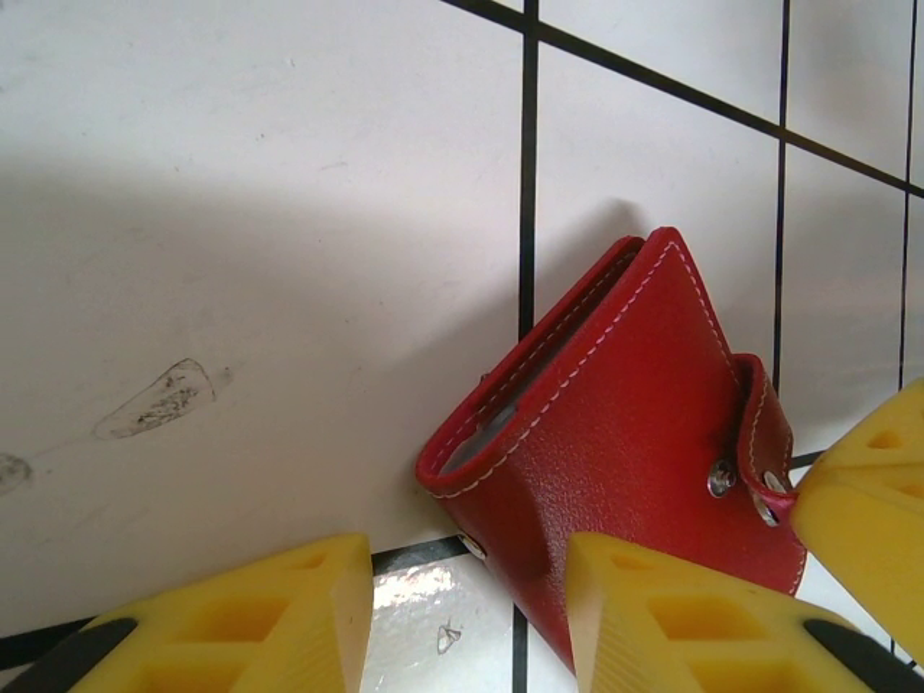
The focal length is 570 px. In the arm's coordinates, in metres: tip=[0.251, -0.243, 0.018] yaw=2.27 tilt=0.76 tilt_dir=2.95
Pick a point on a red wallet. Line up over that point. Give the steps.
Red wallet: pixel (621, 425)
Where the gripper would land: (449, 548)
Error right in the image ≈ 0.030 m
Error up in the image ≈ 0.020 m
Image right, in the arm's axes = (cos(yaw), sin(yaw)) = (cos(2.27), sin(2.27)) = (-0.644, 0.765)
Image up, in the arm's axes = (-sin(yaw), cos(yaw)) = (-0.765, -0.644)
Move = error right × image right + error up × image up = 0.030 × (-0.644, 0.765) + 0.020 × (-0.765, -0.644) = (-0.035, 0.010) m
New position = tip + move = (0.251, -0.243) + (-0.035, 0.010) = (0.216, -0.233) m
Distance to move = √((-0.035)² + 0.010²) = 0.036 m
Lined up before moving (within 0.02 m)? 0.036 ≥ 0.02, so no
